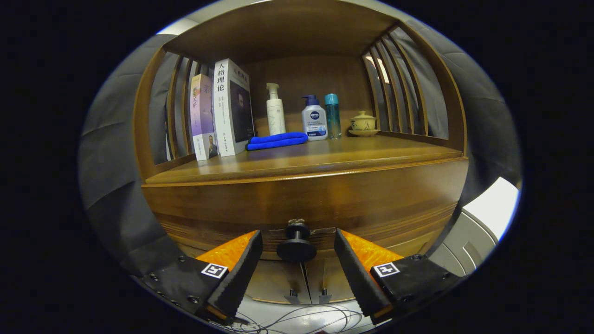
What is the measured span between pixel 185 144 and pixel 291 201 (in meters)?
0.325

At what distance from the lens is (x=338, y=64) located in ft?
1.276

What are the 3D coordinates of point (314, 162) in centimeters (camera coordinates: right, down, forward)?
(1.4, -1.4, 16.4)

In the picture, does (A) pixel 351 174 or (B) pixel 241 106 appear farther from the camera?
(B) pixel 241 106

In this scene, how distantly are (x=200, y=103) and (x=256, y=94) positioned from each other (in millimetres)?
239

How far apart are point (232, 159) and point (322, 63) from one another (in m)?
0.480

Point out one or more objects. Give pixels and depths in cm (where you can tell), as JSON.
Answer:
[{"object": "blue-capped pump bottle", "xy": [314, 119], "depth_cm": 35.7}, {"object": "white pump bottle", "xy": [275, 111], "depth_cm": 35.9}, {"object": "teal bottle", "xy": [332, 116], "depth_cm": 37.0}, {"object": "folded blue cloth", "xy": [277, 140], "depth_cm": 32.5}, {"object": "dark round knob", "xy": [296, 243]}, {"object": "saucer", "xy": [363, 132], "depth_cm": 37.6}]

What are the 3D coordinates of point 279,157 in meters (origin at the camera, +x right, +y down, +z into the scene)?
(-0.030, -0.026, 0.211)

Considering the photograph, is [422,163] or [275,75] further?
[275,75]

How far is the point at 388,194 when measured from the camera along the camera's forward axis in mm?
150

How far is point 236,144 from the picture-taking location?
0.298 metres

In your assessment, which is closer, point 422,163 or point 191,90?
point 422,163

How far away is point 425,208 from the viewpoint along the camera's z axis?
0.512 feet

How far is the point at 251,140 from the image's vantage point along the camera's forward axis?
0.324 m

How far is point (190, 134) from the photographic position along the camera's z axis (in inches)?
11.56

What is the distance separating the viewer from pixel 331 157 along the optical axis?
0.176m

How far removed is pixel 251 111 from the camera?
405mm

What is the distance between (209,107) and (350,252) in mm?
397
